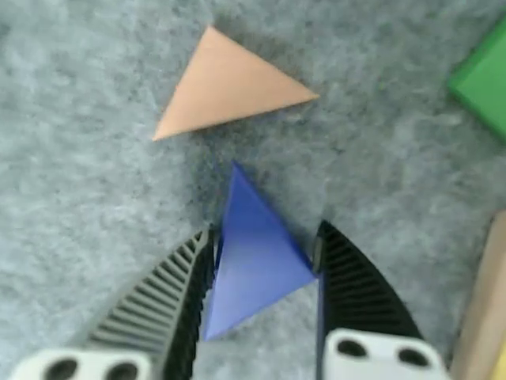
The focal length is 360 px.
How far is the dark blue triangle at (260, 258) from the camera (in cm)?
11.7
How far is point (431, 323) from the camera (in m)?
0.14
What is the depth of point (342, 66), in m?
0.11
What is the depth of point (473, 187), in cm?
11.9
